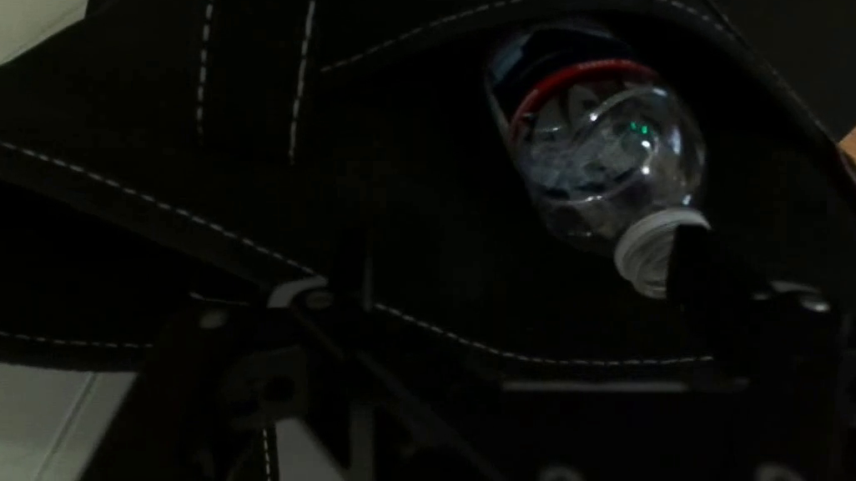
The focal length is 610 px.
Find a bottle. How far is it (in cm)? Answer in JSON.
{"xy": [597, 123], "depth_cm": 19.0}
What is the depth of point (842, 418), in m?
0.083
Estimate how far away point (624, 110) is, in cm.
19.0
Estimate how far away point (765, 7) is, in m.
0.407
